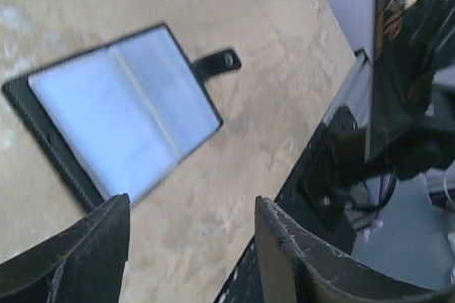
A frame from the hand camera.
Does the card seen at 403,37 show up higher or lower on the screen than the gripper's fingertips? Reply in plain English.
In the picture, the card seen at 403,37 appears higher than the gripper's fingertips.
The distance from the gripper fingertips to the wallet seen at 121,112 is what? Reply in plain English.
13.8 cm.
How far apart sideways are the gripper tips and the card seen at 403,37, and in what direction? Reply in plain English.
Should be 9.2 cm to the right.
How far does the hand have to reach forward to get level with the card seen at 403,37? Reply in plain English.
I'd say 6.5 cm.
